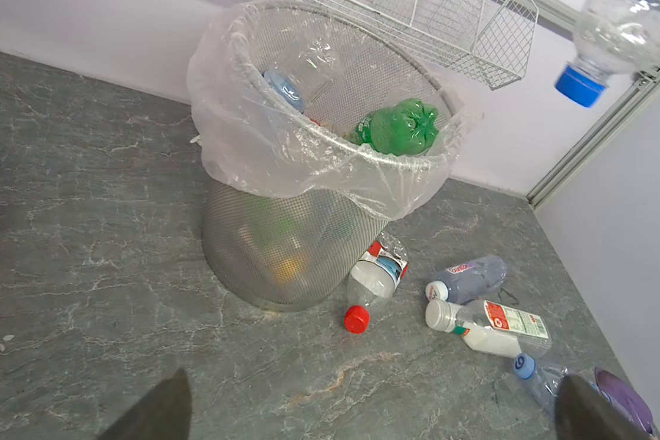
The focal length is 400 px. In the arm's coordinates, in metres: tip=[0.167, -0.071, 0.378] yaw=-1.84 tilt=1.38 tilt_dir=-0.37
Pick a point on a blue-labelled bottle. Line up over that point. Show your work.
Blue-labelled bottle: pixel (634, 6)
Spot straight below the gripper: below the picture
Gap right in the picture ≈ 0.146 m
Gap up in the picture ≈ 0.216 m
Picture right, in the arm's axes = (cos(yaw), sin(yaw)) = (cos(-1.84), sin(-1.84)) = (-0.266, -0.964)
Picture up, in the arm's axes = (-sin(yaw), cos(yaw)) = (0.964, -0.266)
Move = gap right × picture right + gap up × picture up = 0.146 × (-0.266, -0.964) + 0.216 × (0.964, -0.266) = (0.169, -0.198) m
Target = tip + move = (0.167, -0.071) + (0.169, -0.198) = (0.336, -0.269) m
Distance to move = √(0.169² + (-0.198)²) = 0.260 m
Already lined up (within 0.02 m)? 0.260 ≥ 0.02, so no
